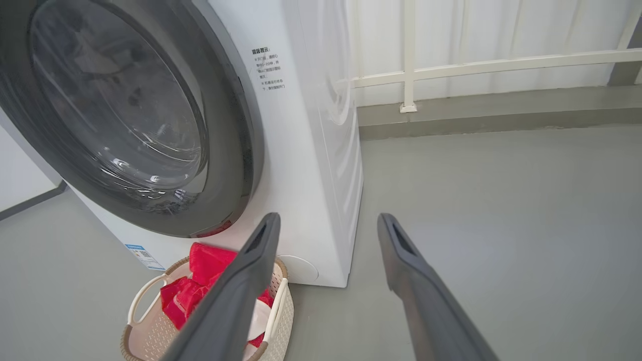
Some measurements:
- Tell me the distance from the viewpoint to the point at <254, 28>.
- ~27.3 cm.
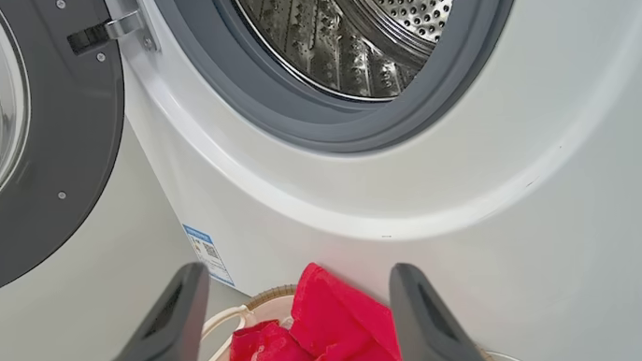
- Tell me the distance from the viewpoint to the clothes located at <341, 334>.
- ~47.0 cm.
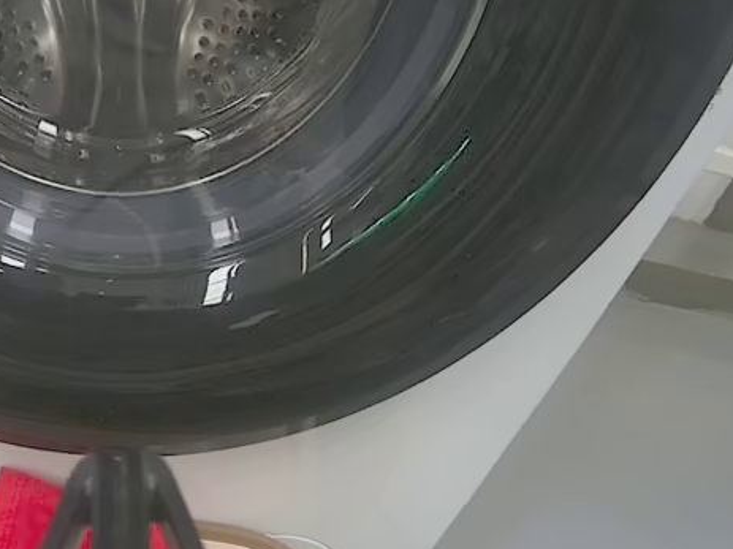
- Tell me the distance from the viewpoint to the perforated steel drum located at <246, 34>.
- ~38.5 cm.
